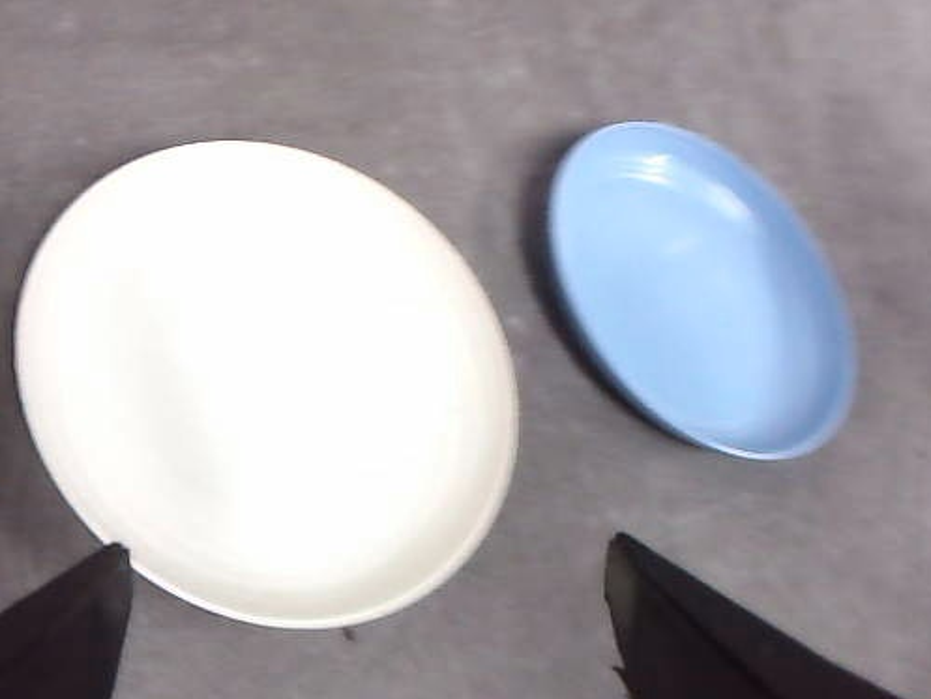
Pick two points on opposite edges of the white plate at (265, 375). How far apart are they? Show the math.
Physical span ≈ 20.3 cm
Edges: (66, 208), (468, 557)
Span in the image = sqrt((468 - 66)^2 + (557 - 208)^2) = 532 px
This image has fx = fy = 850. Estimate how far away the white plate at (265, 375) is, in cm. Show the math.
Depth = focal length * physical span / span in the image = 850 * 20.3 / 532 = 32.4 cm
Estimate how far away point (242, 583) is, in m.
0.30
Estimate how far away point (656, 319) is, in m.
0.46
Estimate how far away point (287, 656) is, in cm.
31.6
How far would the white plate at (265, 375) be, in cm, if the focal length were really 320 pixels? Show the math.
Depth = focal length * physical span / span in the image = 320 * 20.3 / 532 = 12.2 cm
